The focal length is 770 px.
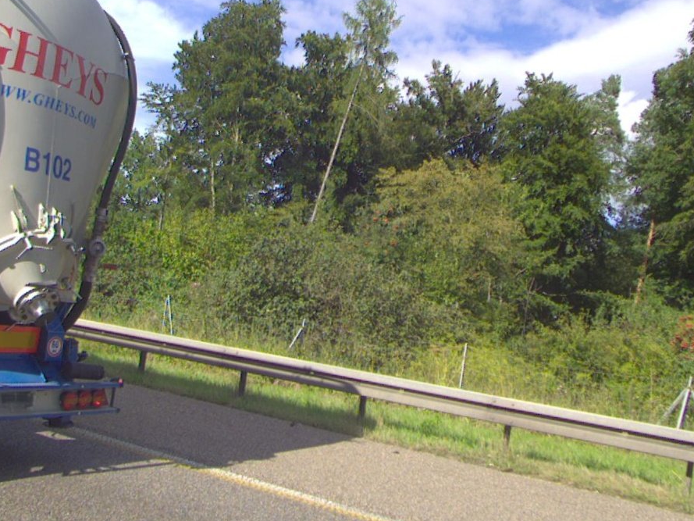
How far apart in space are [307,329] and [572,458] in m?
9.64

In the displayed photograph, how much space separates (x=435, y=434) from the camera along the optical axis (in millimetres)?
10253

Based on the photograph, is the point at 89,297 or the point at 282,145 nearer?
the point at 89,297

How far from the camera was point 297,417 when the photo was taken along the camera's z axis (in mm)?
9993

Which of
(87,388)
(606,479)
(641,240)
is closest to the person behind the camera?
(87,388)

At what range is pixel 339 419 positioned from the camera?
403 inches

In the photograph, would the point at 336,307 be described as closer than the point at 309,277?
No

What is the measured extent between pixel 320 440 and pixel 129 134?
4.26 m

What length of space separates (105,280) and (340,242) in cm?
1938

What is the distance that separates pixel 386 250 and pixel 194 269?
7376 mm

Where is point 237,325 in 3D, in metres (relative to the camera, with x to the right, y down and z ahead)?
(-2.84, 1.61, 19.64)

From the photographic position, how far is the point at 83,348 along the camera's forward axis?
6029 millimetres

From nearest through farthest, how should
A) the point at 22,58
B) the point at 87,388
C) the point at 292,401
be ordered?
the point at 22,58
the point at 87,388
the point at 292,401

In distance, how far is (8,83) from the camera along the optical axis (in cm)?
469

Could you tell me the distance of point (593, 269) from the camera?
70872 mm

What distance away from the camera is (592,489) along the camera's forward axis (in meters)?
8.13

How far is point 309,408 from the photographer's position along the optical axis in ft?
36.1

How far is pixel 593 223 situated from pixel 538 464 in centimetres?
5048

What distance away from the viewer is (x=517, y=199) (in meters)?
48.8

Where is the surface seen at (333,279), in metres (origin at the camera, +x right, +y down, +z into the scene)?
(-0.37, 0.47, 19.99)

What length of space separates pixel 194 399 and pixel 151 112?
210 inches

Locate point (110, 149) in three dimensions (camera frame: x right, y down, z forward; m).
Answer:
(-1.73, -0.77, 5.56)

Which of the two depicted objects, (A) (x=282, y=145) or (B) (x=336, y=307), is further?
(A) (x=282, y=145)
